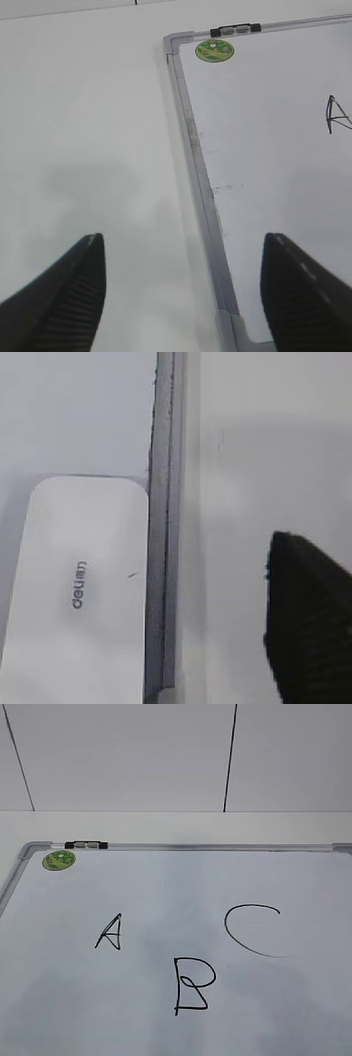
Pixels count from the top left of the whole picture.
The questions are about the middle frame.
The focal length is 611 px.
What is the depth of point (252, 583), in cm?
32.3
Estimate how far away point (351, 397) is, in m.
0.40
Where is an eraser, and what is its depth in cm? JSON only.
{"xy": [75, 613], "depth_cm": 27.2}
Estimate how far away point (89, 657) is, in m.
0.26
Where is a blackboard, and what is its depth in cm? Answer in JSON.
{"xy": [167, 396], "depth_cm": 39.4}
